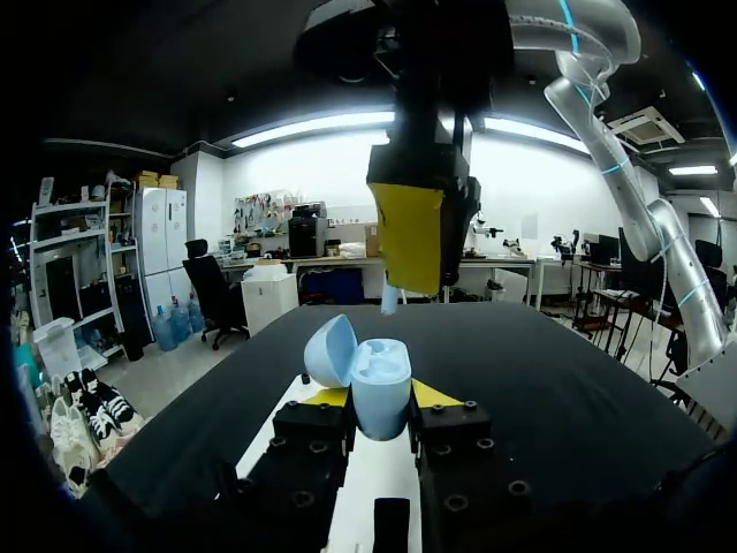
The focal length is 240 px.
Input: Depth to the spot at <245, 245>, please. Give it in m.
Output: 3.08
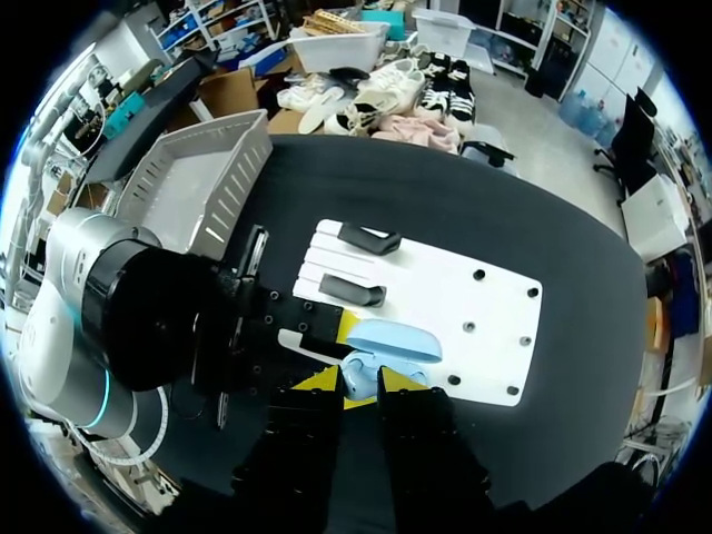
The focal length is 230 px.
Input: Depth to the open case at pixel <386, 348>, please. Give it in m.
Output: 0.11
